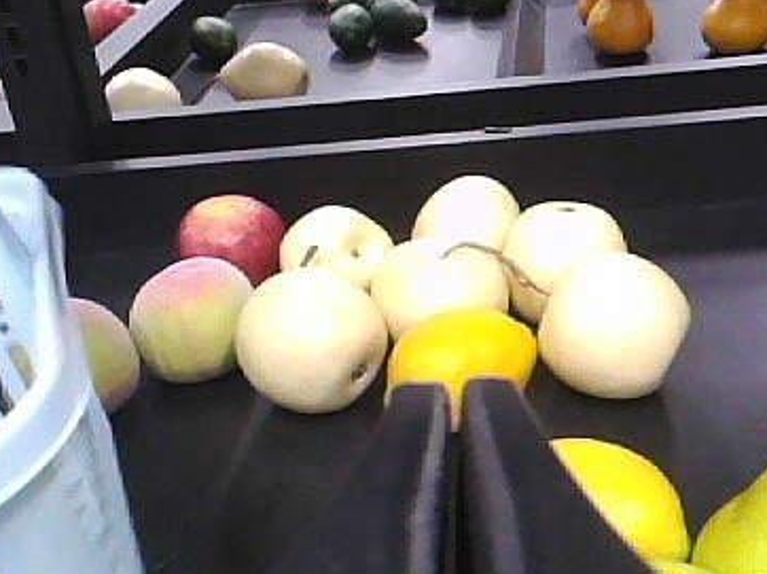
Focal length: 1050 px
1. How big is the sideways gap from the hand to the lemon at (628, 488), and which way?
7.8 cm right.
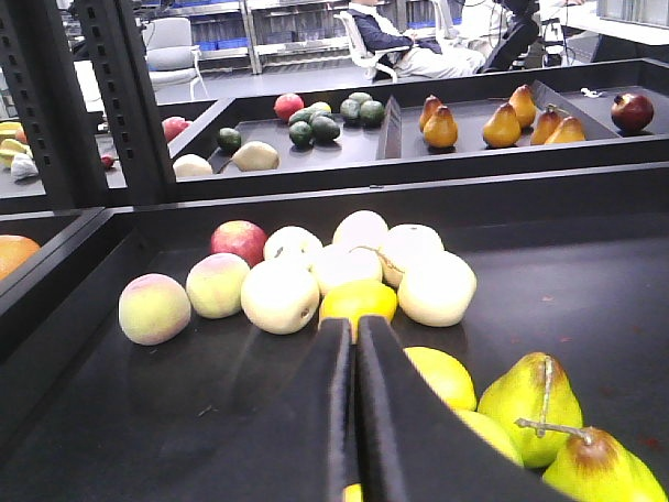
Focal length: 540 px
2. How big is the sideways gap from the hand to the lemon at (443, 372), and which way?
7.8 cm right.
